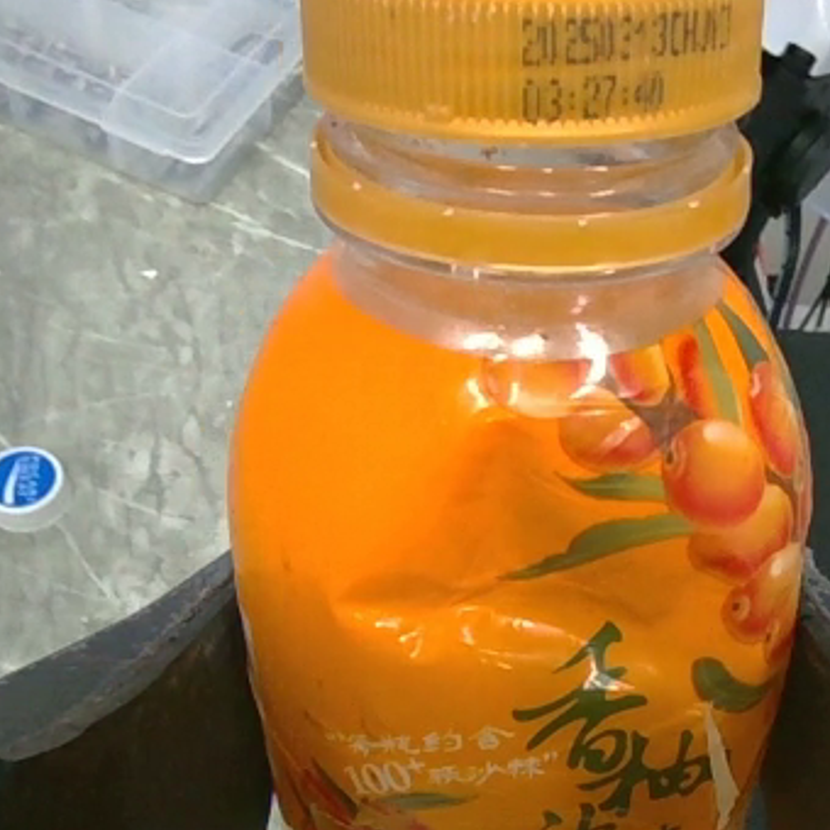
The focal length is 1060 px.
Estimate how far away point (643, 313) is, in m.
0.09
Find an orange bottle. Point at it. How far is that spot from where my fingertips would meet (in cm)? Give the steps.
Where the fingertips would meet: pixel (530, 563), depth ≈ 14.9 cm
Orange bottle: pixel (521, 487), depth ≈ 8.9 cm
Forward = object depth - fingertip depth = 8.9 - 14.9 = -6.0 cm
Right of the fingertips ≈ 0.2 cm
Down from the fingertips ≈ -1.3 cm
Distance = √(forward² + right² + down²) = √((-6.0)² + 0.2² + (-1.3)²) = 6.1 cm
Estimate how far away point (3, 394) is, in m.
0.43
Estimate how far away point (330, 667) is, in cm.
9.9
